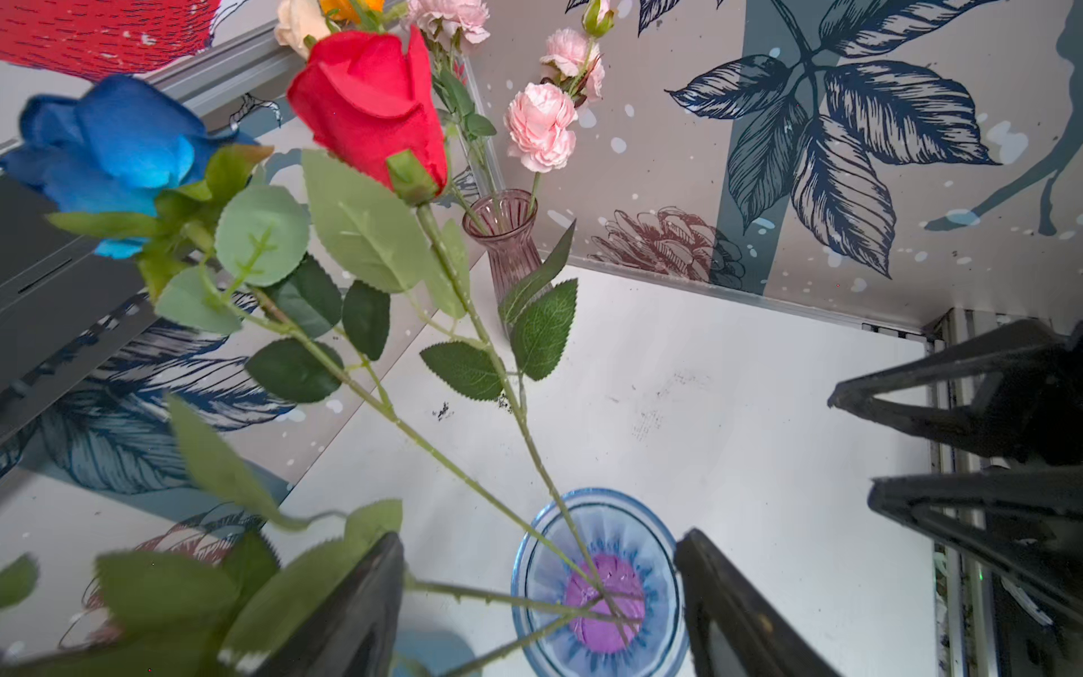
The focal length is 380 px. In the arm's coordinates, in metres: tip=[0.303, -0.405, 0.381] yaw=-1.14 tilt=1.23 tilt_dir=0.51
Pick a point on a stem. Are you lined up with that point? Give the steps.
Stem: at (562, 621)
Spot straight below the gripper: (602, 643)
Error right in the image ≈ -0.021 m
Error up in the image ≈ 0.009 m
Image right, in the arm's axes = (cos(yaw), sin(yaw)) = (cos(-1.14), sin(-1.14)) = (0.418, -0.909)
Image up, in the arm's axes = (-sin(yaw), cos(yaw)) = (0.909, 0.418)
Move = error right × image right + error up × image up = -0.021 × (0.418, -0.909) + 0.009 × (0.909, 0.418) = (-0.001, 0.023) m
Target = tip + move = (0.303, -0.405) + (-0.001, 0.023) = (0.302, -0.382) m
Distance to move = √((-0.001)² + 0.023²) = 0.023 m
Lined up (within 0.02 m)? 0.023 ≥ 0.02, so no
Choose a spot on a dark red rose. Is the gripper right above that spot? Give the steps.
Dark red rose: at (359, 95)
Spot straight below the gripper: (602, 643)
Error right in the image ≈ -0.042 m
Error up in the image ≈ 0.108 m
Image right, in the arm's axes = (cos(yaw), sin(yaw)) = (cos(-1.14), sin(-1.14)) = (0.418, -0.909)
Image up, in the arm's axes = (-sin(yaw), cos(yaw)) = (0.909, 0.418)
Move = error right × image right + error up × image up = -0.042 × (0.418, -0.909) + 0.108 × (0.909, 0.418) = (0.081, 0.083) m
Target = tip + move = (0.303, -0.405) + (0.081, 0.083) = (0.384, -0.322) m
Distance to move = √(0.081² + 0.083²) = 0.116 m
Lined up (within 0.02 m)? 0.116 ≥ 0.02, so no
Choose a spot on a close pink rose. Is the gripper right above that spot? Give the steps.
Close pink rose: at (539, 116)
Spot straight below the gripper: (602, 643)
Error right in the image ≈ 0.000 m
Error up in the image ≈ 0.347 m
Image right, in the arm's axes = (cos(yaw), sin(yaw)) = (cos(-1.14), sin(-1.14)) = (0.418, -0.909)
Image up, in the arm's axes = (-sin(yaw), cos(yaw)) = (0.909, 0.418)
Move = error right × image right + error up × image up = 0.000 × (0.418, -0.909) + 0.347 × (0.909, 0.418) = (0.315, 0.145) m
Target = tip + move = (0.303, -0.405) + (0.315, 0.145) = (0.618, -0.260) m
Distance to move = √(0.315² + 0.145²) = 0.347 m
Lined up (within 0.02 m)? 0.347 ≥ 0.02, so no
